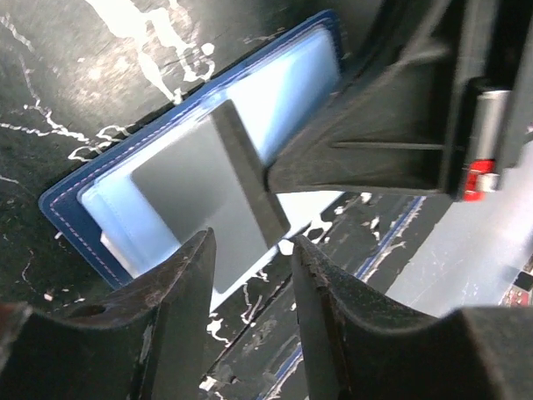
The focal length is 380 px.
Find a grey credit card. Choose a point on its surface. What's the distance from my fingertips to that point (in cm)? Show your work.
Where the fingertips would meet: at (250, 238), depth ≈ 14.9 cm
Grey credit card: at (199, 179), depth ≈ 16.6 cm
Forward = object depth − fingertip depth = 16.6 − 14.9 = 1.7 cm
Right of the fingertips ≈ -2.2 cm
Down from the fingertips ≈ -2.3 cm
Total distance = √(forward² + right² + down²) = √(1.7² + (-2.2)² + (-2.3)²) = 3.6 cm
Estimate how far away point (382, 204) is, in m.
0.290
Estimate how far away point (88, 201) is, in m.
0.140
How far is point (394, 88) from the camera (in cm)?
15.4
